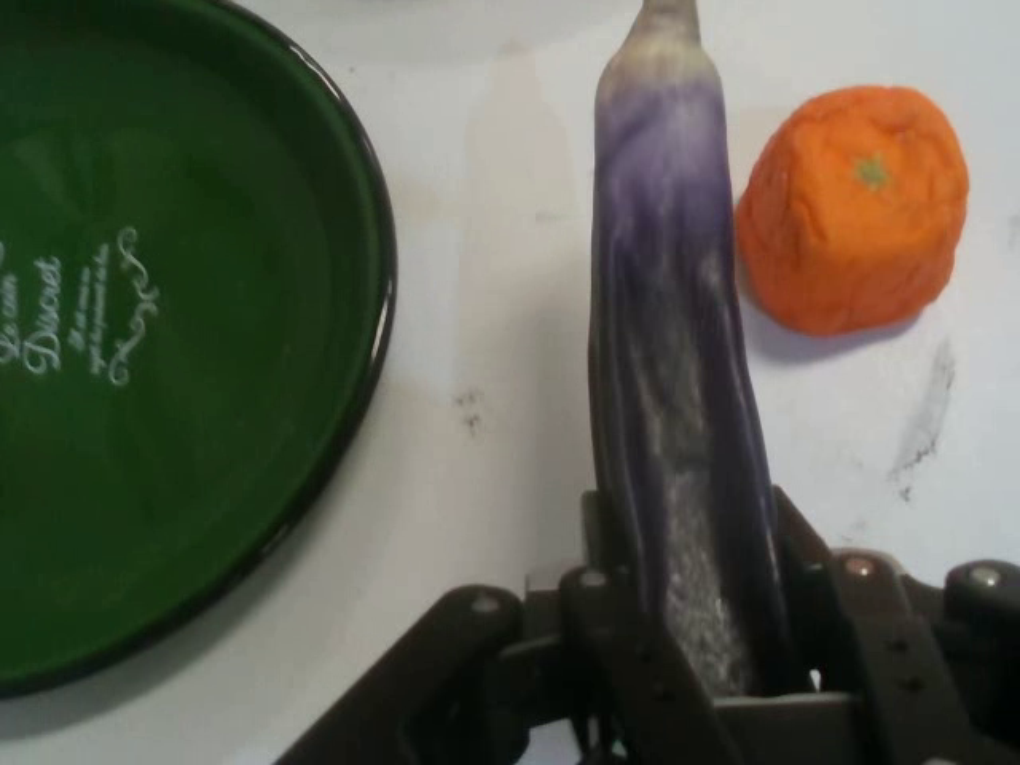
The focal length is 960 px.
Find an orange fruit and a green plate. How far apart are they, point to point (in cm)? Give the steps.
Orange fruit: pixel (855, 207), depth ≈ 25.2 cm
Green plate: pixel (241, 526), depth ≈ 25.6 cm
Gap across the image ≈ 18.1 cm
Depth gap = 25.6 − 25.2 = 0.4 cm
Distance = √(gap across the image² + depth gap²) = √(18.1² + 0.4²) = 18.1 cm
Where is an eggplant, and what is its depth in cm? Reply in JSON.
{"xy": [678, 383], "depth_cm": 17.6}
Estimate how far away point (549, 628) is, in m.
0.137
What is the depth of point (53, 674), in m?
0.239
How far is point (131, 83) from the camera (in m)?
0.321
